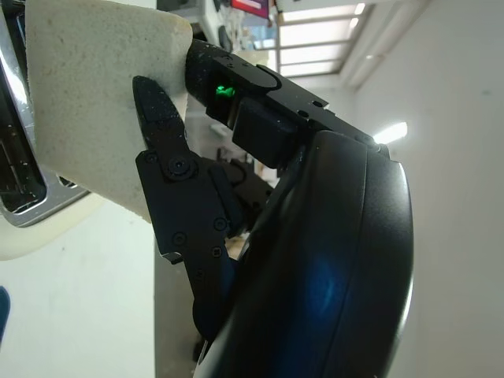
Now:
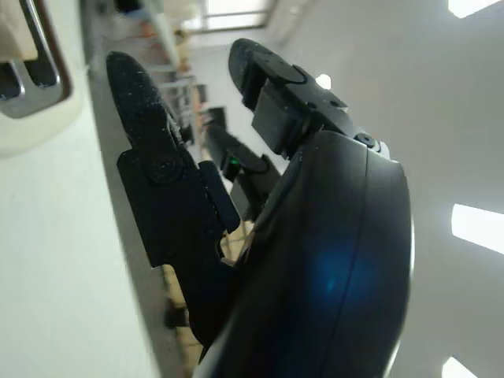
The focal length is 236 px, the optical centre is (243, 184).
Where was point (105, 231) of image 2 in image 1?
[139, 273]
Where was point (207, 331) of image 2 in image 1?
on the gripper
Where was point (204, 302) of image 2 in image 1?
on the gripper
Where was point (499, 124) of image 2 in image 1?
out of view
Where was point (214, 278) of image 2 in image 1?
on the gripper
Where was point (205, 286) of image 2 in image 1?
on the gripper
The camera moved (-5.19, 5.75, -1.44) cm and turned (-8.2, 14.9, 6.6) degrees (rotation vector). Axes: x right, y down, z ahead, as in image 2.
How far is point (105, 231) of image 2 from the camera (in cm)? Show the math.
In image 1: (139, 273)
Lens distortion: small
With the camera's turn undone = (139, 273) rotated by (8.2, -14.9, -6.6) degrees = (73, 263)
Shift in x = 73 − 105 = -32 px
Pixels from centre = 73 − 243 = -170 px
Depth = (focal length × move right − pixels from centre × move ahead) ÷ shift = (236 × (-5.19) − (-170) × (-1.44)) ÷ (-32) = (-1224.84 − 244.8) ÷ (-32) = -1469.64 ÷ (-32) = 45.9 cm
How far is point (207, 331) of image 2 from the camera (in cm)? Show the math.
In image 1: it moves with the camera, so can't triangulate
Depth by eye ≈ 6.6 cm
